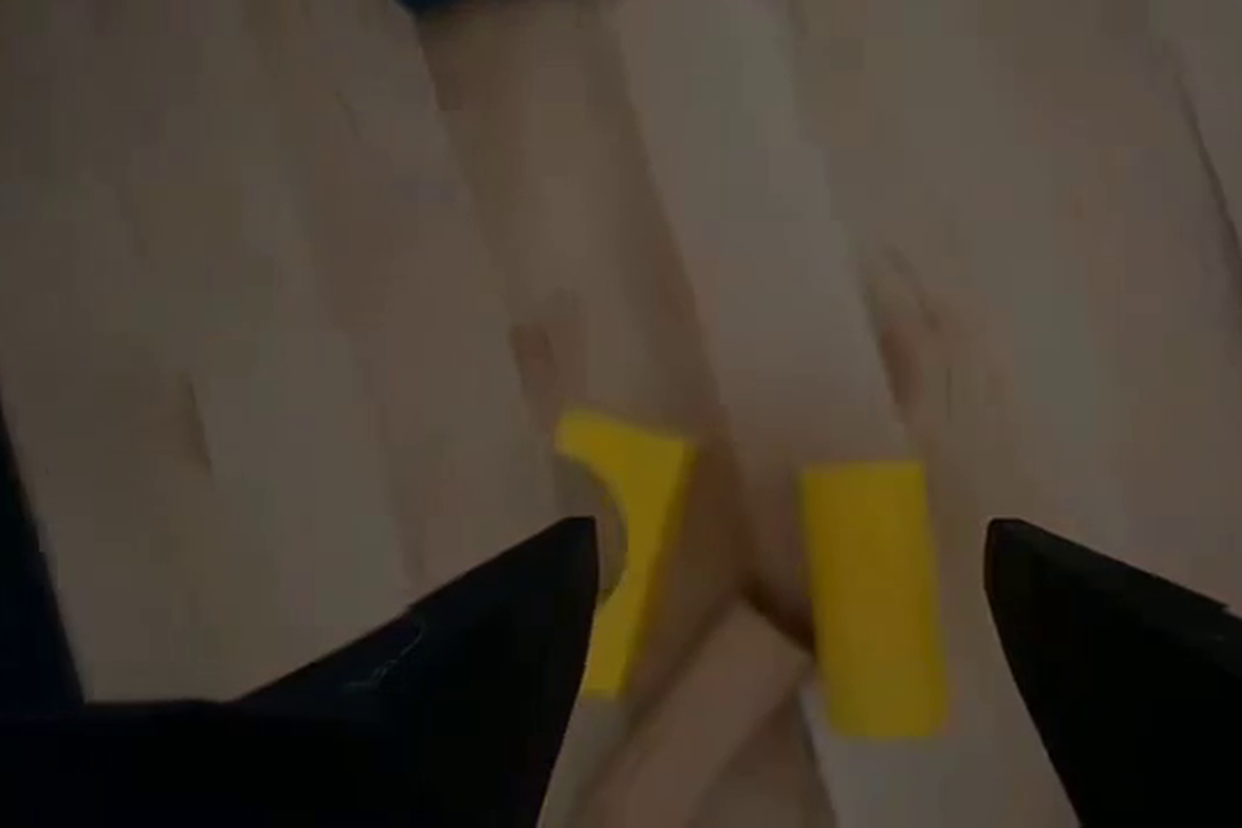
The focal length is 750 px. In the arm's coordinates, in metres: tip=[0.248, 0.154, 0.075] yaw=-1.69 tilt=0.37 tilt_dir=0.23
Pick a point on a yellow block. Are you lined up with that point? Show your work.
Yellow block: pixel (865, 507)
Going straight down, the gripper lands at: (809, 495)
Error right in the image ~ 0.012 m
Error up in the image ~ -0.002 m
Image right, in the arm's axes = (cos(yaw), sin(yaw)) = (cos(-1.69), sin(-1.69)) = (-0.119, -0.993)
Image up, in the arm's axes = (-sin(yaw), cos(yaw)) = (0.993, -0.119)
Move = error right * image right + error up * image up = 0.012 * (-0.119, -0.993) + (-0.002) * (0.993, -0.119) = (-0.003, -0.012) m
New position = tip + move = (0.248, 0.154) + (-0.003, -0.012) = (0.245, 0.142) m
Length of the move = sqrt((-0.003)**2 + (-0.012)**2) = 0.012 m
Lined up (within 0.02 m)? 0.012 < 0.02, so yes
